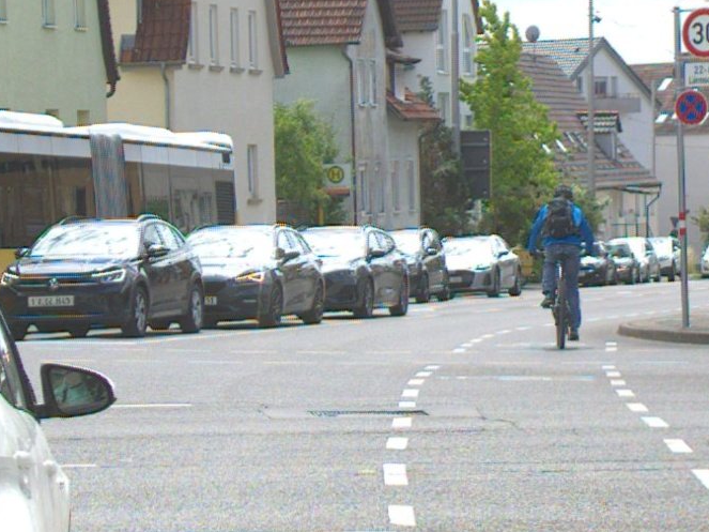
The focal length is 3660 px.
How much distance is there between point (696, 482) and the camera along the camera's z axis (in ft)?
63.4

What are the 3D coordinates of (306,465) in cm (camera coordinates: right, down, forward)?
(-26, 107, 1987)

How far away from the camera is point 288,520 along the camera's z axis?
1725 centimetres

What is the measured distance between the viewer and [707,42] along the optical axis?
42.6 metres

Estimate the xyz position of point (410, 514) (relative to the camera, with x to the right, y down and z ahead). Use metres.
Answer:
(0.26, 1.18, 17.54)

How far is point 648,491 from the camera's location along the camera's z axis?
61.6ft

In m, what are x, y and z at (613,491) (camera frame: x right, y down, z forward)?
(1.32, 1.15, 18.85)

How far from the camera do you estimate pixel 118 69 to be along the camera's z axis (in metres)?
72.4

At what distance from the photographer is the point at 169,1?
7952cm

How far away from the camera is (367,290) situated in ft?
183

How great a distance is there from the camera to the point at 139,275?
4409cm

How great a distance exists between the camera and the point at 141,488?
18538 millimetres
